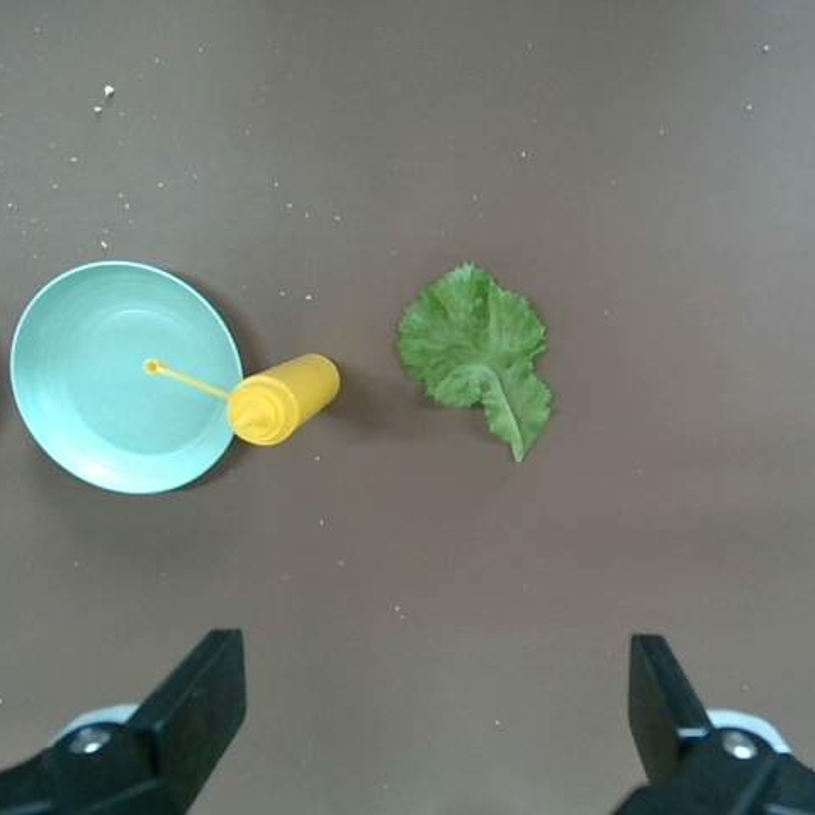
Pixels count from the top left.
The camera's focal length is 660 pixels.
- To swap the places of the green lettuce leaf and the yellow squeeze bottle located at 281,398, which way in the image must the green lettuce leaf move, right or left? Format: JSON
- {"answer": "left"}
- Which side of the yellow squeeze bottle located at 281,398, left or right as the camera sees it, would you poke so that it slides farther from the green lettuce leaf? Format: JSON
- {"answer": "right"}
